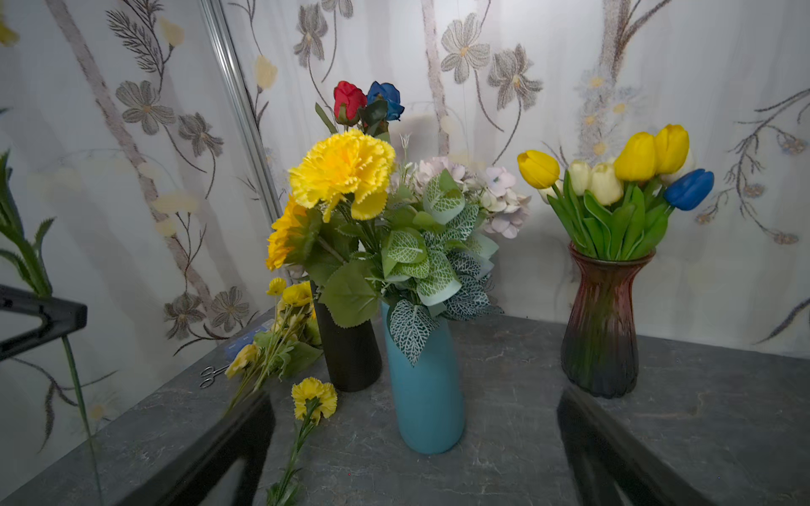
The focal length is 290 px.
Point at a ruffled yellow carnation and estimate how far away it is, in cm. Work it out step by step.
Position in the image: (347, 164)
Edge pixels: (289, 180), (390, 171)
Apparent size = sqrt((390 - 289)^2 + (180 - 171)^2) = 101 px
Actual size ≈ 7.4 cm
Depth = focal length * actual size / apparent size = 290 * 7.4 / 101 = 21.2 cm
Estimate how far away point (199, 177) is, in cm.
70.4
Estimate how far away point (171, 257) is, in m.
0.660
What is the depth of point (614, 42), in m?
0.440
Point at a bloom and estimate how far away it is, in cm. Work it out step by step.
Position in the image: (538, 165)
Edge pixels: (521, 173), (558, 164)
Apparent size = sqrt((558 - 521)^2 + (173 - 164)^2) = 38 px
Actual size ≈ 4.0 cm
Depth = focal length * actual size / apparent size = 290 * 4.0 / 38 = 30.5 cm
